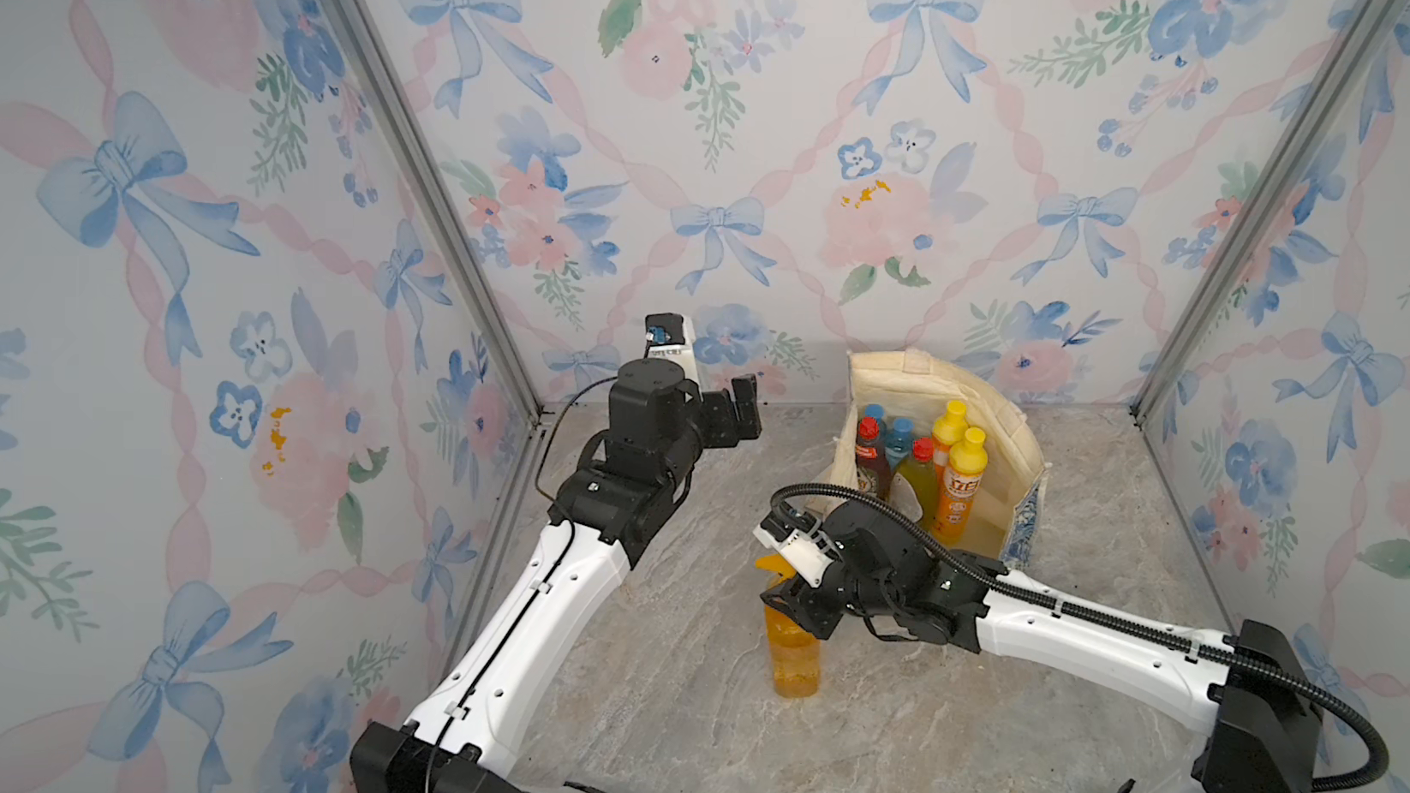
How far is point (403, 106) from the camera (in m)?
0.834
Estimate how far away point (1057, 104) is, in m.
0.857
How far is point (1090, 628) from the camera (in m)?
0.499
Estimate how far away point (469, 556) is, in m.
1.057
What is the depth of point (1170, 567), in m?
1.021
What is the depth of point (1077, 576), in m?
1.007
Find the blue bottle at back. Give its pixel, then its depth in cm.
(897, 441), 100.7 cm
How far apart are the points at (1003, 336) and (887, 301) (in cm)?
23.3
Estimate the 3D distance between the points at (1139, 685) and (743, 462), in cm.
78.7
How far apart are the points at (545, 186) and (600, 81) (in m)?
0.175
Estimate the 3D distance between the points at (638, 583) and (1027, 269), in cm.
80.8
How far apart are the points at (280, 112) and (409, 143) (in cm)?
19.7
